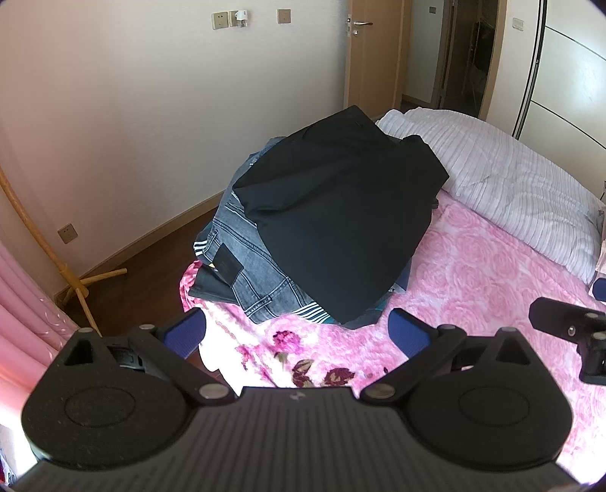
Q: Order the black garment located at (335, 195) and the wooden coat stand located at (76, 284) by distance to the camera: which is closest?
A: the black garment
Q: What's the 3D distance the pink rose-patterned bedspread located at (476, 279) to the pale grey ribbed cover located at (516, 188) (inches)?
A: 17.7 inches
Q: Can the hand, opened 20 inches, get around the black garment located at (335, 195)?
A: yes
Q: Find the depth of the pale grey ribbed cover located at (516, 188). [inches]
A: 30.5 inches
Q: Estimate the camera's range to the pink rose-patterned bedspread located at (476, 279). [inches]
A: 25.0 inches
